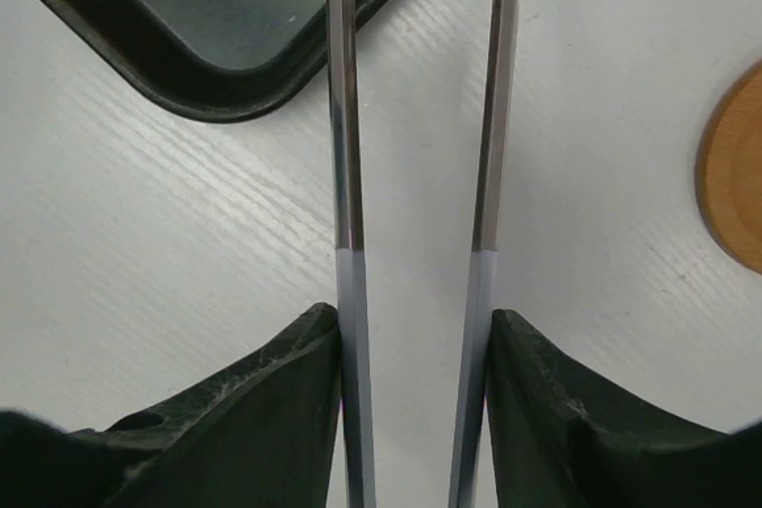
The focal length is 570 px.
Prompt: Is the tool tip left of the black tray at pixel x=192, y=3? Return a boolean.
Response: False

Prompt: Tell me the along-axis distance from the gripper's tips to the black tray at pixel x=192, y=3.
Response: 10.4cm.

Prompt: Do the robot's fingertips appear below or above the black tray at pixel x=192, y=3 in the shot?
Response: Below.

